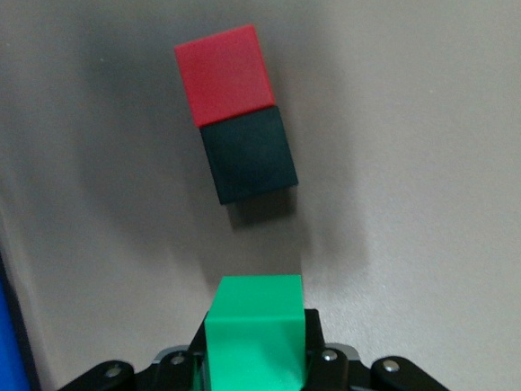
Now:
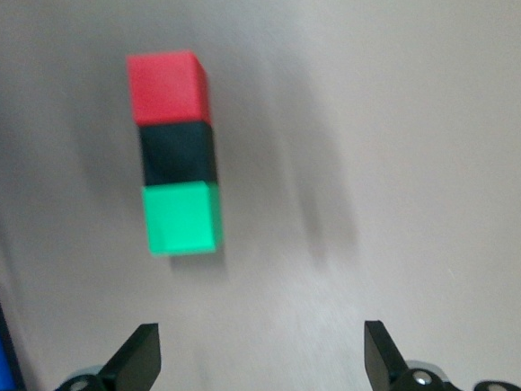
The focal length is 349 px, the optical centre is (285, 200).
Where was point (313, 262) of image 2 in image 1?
[386, 268]
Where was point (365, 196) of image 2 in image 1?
[452, 190]
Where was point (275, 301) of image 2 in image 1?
[337, 312]
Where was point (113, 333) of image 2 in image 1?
[145, 341]
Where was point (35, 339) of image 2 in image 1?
[56, 343]
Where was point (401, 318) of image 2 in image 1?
[489, 339]
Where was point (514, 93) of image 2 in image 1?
out of view
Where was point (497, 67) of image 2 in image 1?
out of view
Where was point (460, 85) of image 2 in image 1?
out of view
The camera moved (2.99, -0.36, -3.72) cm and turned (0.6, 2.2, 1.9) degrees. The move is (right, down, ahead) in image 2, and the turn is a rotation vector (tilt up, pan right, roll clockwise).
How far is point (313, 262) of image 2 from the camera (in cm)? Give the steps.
In image 1: (386, 268)
Lens distortion: small
With the camera's turn undone = (386, 268) rotated by (-0.6, -2.2, -1.9) degrees = (374, 268)
Shift in x = 374 - 313 = 61 px
Pixels from centre = 374 - 285 = 89 px
Depth = (focal length × move right - pixels from centre × move ahead) / shift = (349 × 2.99 - 89 × (-3.72)) / 61 = (1043.51 - (-331.08)) / 61 = 1374.59 / 61 = 22.5 cm
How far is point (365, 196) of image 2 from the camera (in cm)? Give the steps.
In image 1: (452, 190)
Lens distortion: small
With the camera's turn undone = (452, 190) rotated by (-0.6, -2.2, -1.9) degrees = (435, 189)
Shift in x = 435 - 365 = 70 px
Pixels from centre = 435 - 285 = 150 px
Depth = (focal length × move right - pixels from centre × move ahead) / shift = (349 × 2.99 - 150 × (-3.72)) / 70 = (1043.51 - (-558)) / 70 = 1601.51 / 70 = 22.9 cm
